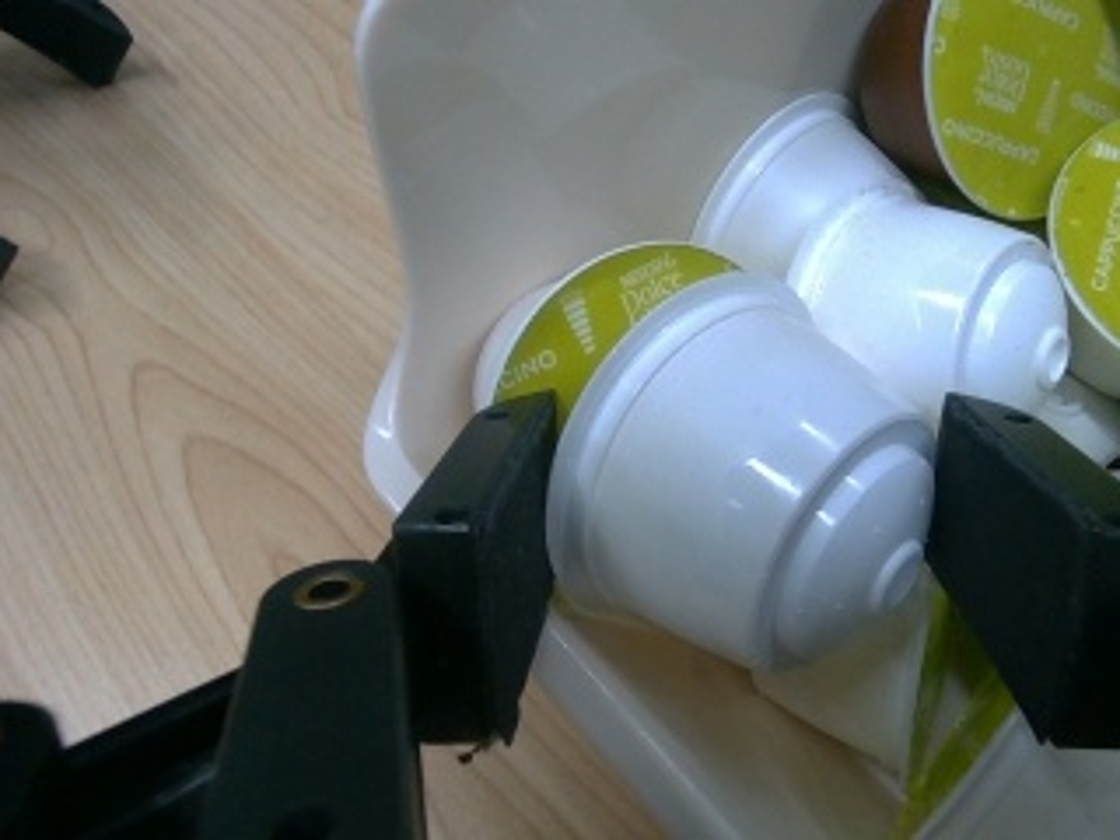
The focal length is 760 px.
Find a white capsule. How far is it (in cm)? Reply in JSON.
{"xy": [726, 463], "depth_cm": 8.0}
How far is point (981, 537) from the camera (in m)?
0.083
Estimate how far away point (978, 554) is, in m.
0.083
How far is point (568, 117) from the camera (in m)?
0.105
